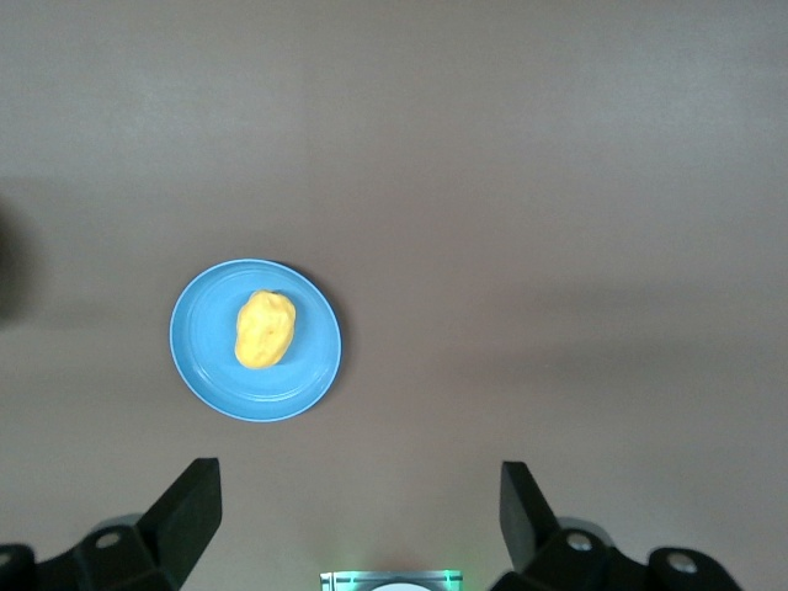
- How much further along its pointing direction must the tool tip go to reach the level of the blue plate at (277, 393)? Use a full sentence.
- Depth-wise, along the approach, the blue plate at (277, 393) lies in front of the fingers by 40.6 cm.
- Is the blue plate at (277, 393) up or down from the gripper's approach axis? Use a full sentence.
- In the gripper frame, pointing straight at the blue plate at (277, 393) requires the gripper to move down.
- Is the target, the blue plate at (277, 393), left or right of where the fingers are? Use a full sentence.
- The side of the gripper that the blue plate at (277, 393) is on is the left.
